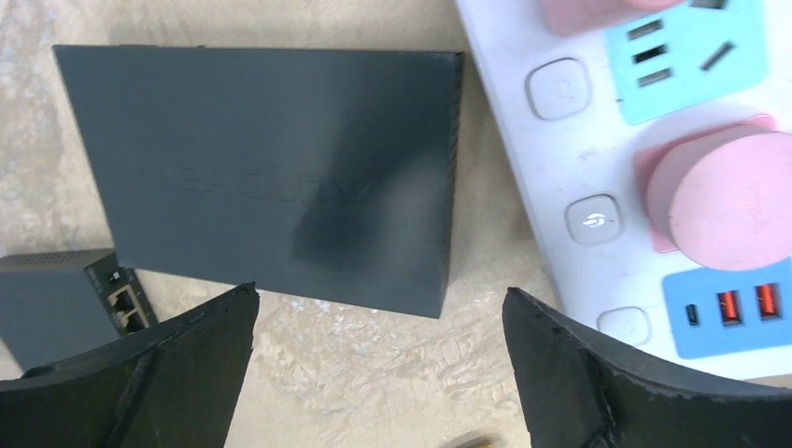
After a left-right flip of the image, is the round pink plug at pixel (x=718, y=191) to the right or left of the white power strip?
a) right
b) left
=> b
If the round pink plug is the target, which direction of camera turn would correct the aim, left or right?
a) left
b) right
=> b
